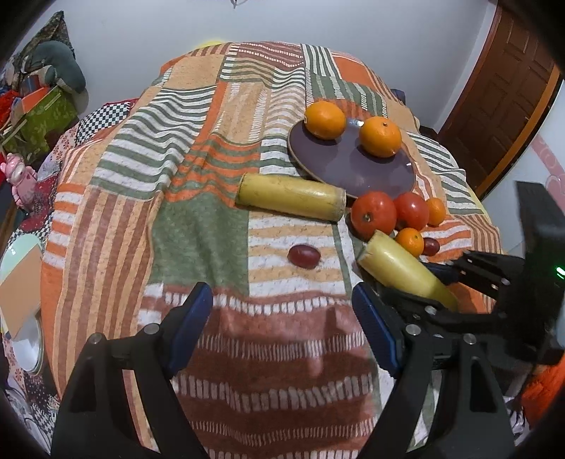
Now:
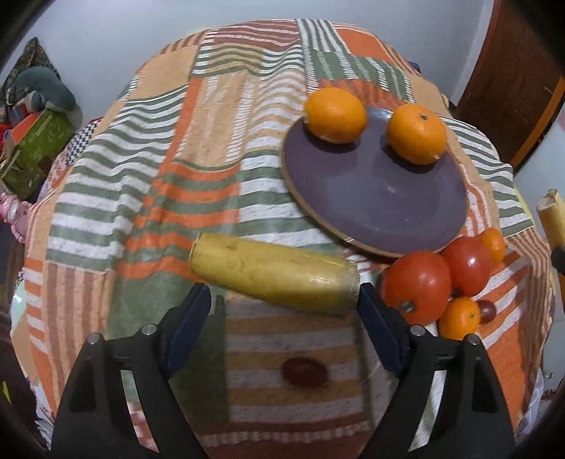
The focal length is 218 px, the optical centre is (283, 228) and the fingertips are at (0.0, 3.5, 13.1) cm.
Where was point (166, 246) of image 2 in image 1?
[207, 180]
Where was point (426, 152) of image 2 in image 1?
[384, 147]
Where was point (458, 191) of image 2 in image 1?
[408, 172]
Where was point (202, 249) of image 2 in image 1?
[250, 176]
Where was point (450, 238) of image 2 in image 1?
[398, 194]
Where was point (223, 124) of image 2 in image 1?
[245, 117]
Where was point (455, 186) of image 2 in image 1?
[406, 169]
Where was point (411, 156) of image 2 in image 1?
[375, 150]
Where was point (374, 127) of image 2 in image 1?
[352, 131]
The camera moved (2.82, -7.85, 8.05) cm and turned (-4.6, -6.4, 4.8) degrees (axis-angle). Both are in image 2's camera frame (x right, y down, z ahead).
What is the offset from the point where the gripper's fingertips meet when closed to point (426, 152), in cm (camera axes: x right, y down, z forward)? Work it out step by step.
Match in image 1: (384, 147)
Lens distortion: too large to triangulate
Depth ≈ 16.7 cm
Right of the camera ≈ 13.7 cm
Down from the camera ≈ -7.2 cm
From the fingertips = (right, down, depth) - fingertips = (13.7, -7.2, 16.7) - (0.0, 3.5, 13.1) = (13.7, -10.7, 3.6) cm
Would closing now pinch that exact spot? no
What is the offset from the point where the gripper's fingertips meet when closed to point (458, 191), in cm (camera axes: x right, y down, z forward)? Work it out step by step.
Match in image 1: (408, 172)
Lens distortion: too large to triangulate
Depth ≈ 16.8 cm
Right of the camera ≈ 18.0 cm
Down from the camera ≈ -3.8 cm
From the fingertips = (right, down, depth) - fingertips = (18.0, -3.8, 16.8) - (0.0, 3.5, 13.1) = (18.0, -7.3, 3.7) cm
Would closing now pinch that exact spot? no
